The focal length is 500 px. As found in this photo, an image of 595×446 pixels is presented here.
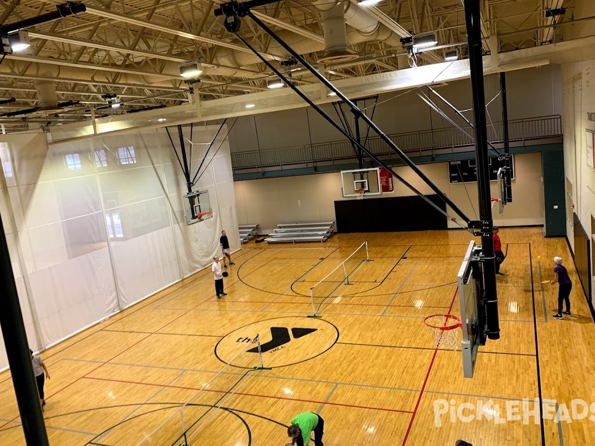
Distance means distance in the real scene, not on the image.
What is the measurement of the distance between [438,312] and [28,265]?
12087 mm

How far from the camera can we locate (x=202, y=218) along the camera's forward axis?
22.3 meters

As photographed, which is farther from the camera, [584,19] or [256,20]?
[584,19]

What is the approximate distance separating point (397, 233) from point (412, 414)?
17.7 metres

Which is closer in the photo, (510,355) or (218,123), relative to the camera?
(510,355)

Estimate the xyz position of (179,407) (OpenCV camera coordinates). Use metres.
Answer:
(-2.38, 3.74, 10.04)

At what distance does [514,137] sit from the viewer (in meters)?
23.4

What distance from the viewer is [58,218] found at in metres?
15.8

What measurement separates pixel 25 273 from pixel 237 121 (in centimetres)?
1774

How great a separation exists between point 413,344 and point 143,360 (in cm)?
705

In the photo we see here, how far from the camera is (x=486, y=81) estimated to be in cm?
2395

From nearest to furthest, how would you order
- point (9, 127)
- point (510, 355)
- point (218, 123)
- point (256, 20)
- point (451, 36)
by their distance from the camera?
point (256, 20) → point (510, 355) → point (451, 36) → point (9, 127) → point (218, 123)

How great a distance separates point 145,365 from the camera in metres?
12.9

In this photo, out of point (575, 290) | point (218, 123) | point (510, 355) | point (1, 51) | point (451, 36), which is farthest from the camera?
point (218, 123)

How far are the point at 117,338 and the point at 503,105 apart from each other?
45.6 ft

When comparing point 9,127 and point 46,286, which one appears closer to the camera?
point 46,286

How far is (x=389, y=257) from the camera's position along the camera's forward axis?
2088 cm

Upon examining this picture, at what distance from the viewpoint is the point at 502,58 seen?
442 inches

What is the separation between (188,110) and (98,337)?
25.1 feet

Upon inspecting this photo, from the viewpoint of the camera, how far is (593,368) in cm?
994

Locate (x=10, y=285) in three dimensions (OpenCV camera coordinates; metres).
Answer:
(-1.81, 0.40, 3.12)

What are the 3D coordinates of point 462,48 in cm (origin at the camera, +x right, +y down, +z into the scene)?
(703, -747, 2118)

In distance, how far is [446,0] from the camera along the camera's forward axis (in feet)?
48.7
